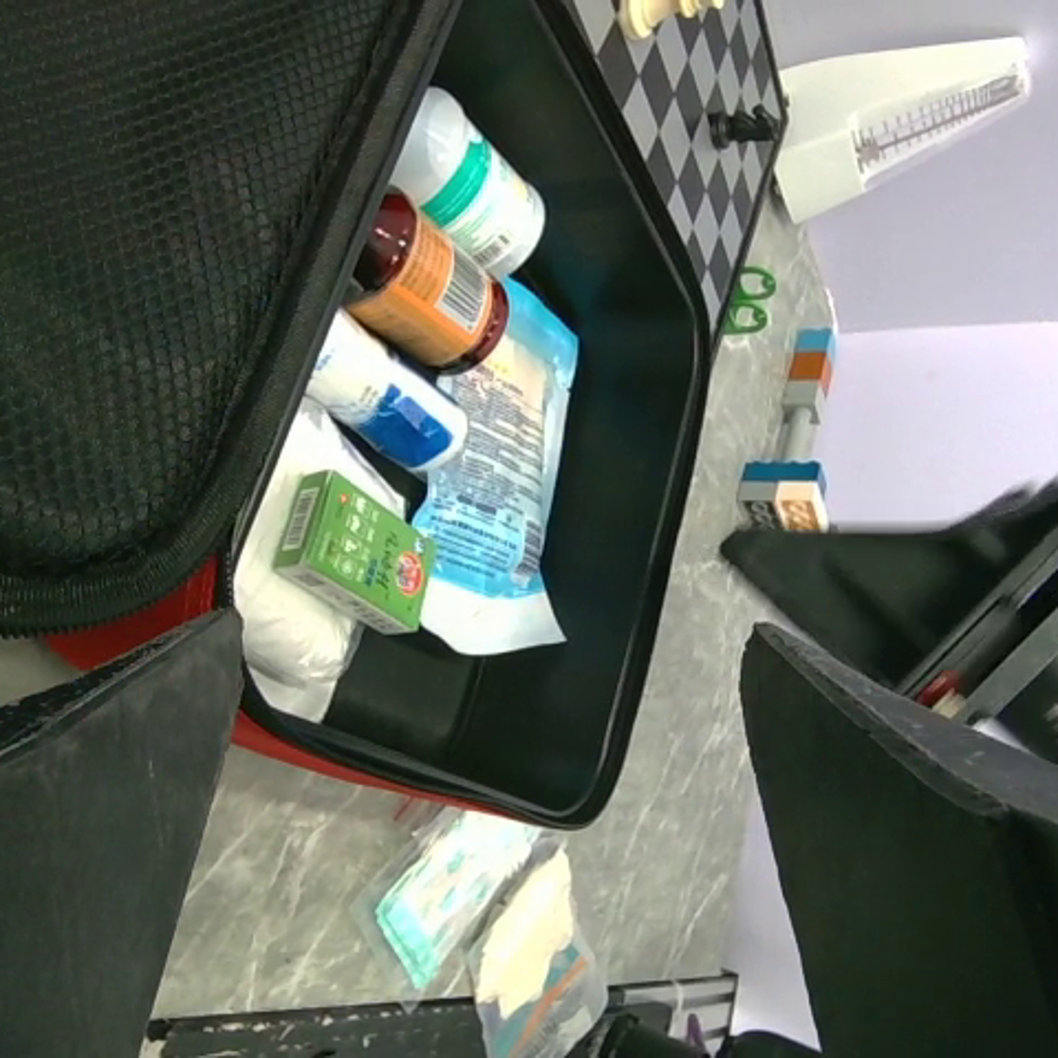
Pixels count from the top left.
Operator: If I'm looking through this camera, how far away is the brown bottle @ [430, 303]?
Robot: 30.0 cm
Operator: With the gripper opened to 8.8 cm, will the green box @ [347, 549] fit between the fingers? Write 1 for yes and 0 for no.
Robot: 1
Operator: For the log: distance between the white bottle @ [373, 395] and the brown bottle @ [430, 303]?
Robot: 3.9 cm
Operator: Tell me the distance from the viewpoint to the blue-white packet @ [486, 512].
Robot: 37.2 cm
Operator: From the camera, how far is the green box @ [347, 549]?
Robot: 28.2 cm
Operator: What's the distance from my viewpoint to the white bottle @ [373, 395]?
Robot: 29.5 cm
